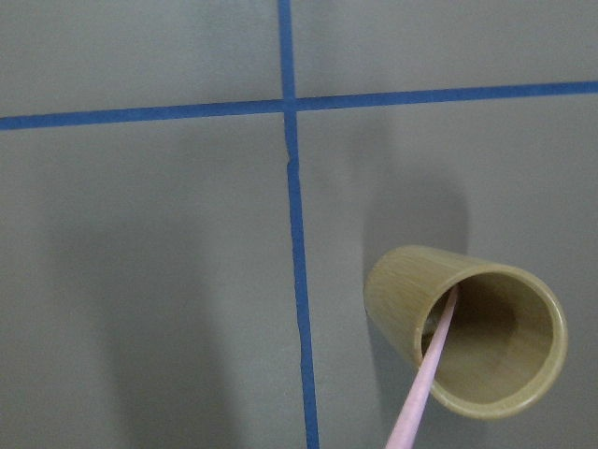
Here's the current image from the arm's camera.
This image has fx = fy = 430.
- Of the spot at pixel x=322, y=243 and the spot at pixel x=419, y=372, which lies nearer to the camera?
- The spot at pixel x=419, y=372
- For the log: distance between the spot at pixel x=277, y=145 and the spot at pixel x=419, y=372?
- 20.3 cm
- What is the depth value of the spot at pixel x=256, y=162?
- 34.0 cm
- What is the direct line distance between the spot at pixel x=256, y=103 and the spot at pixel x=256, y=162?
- 4.6 cm
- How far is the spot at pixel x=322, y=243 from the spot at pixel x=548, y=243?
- 18.7 cm
